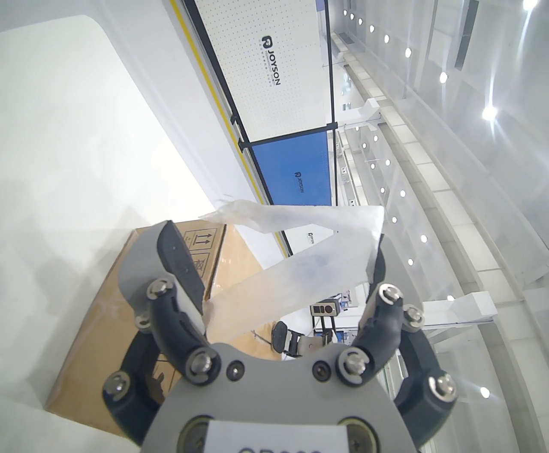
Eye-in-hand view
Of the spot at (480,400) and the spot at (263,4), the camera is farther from the spot at (480,400).
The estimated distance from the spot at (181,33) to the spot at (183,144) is 3.0 ft.
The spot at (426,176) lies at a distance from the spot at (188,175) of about 30.1 ft.
